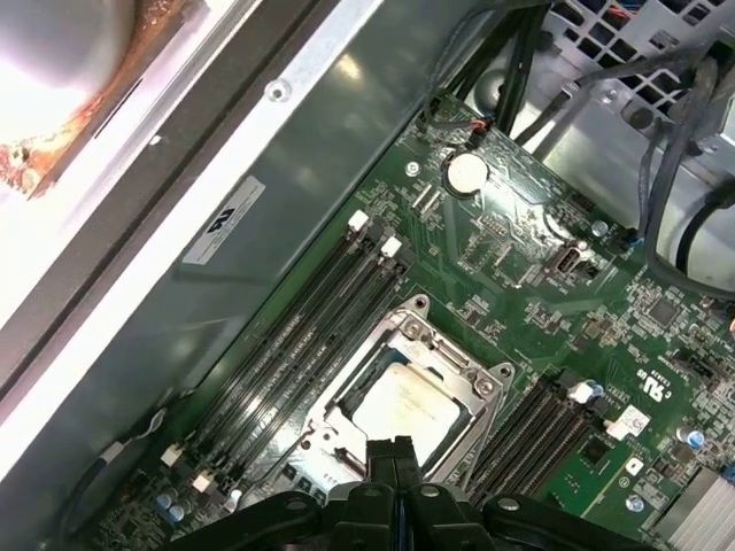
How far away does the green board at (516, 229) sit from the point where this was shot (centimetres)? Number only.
23.4

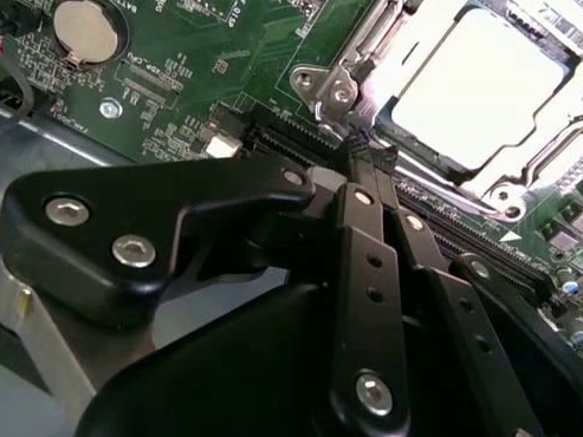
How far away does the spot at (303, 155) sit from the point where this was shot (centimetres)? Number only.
16.7

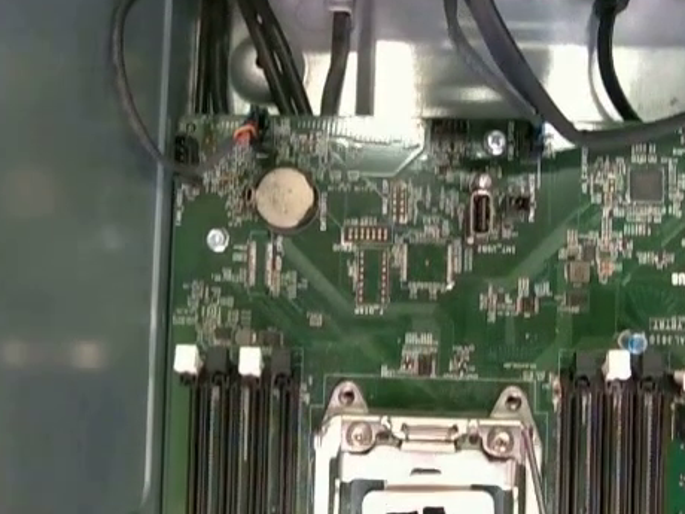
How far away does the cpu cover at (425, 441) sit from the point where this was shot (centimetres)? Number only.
18.8

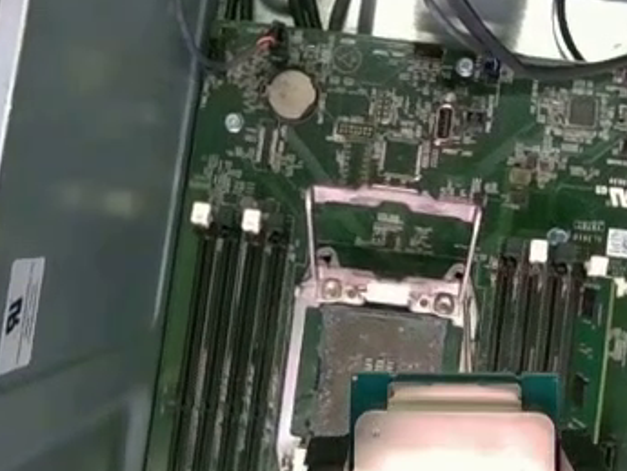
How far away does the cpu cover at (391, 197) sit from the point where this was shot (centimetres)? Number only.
24.7

